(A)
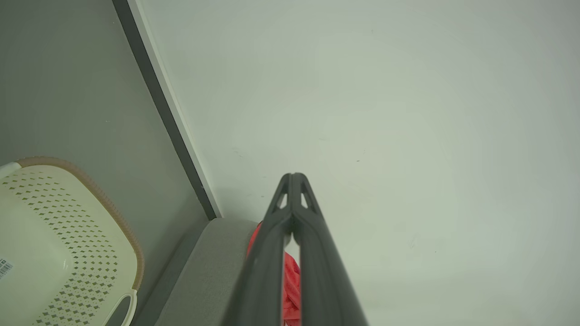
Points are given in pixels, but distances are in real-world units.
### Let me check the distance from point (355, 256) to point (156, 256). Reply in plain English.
About 69.8 centimetres.

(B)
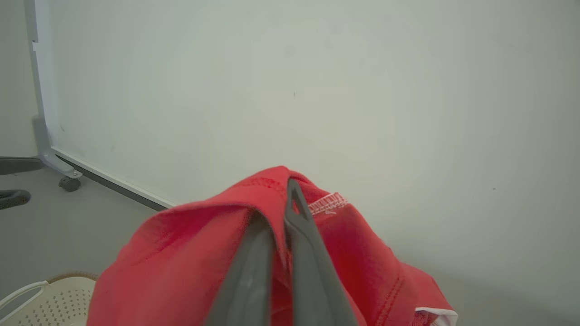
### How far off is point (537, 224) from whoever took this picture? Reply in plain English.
The depth is 54.2 centimetres.

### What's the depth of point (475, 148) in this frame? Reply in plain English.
It's roughly 52.0 centimetres from the lens.

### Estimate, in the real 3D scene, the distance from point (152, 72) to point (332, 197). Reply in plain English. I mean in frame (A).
About 64.8 centimetres apart.

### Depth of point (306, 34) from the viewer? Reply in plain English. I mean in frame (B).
Depth: 51.8 centimetres.

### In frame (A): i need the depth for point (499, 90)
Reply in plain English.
54.1 centimetres, roughly.

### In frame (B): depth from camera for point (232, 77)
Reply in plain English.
Approximately 60.3 centimetres.

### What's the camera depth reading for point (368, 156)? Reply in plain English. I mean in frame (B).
59.2 centimetres.

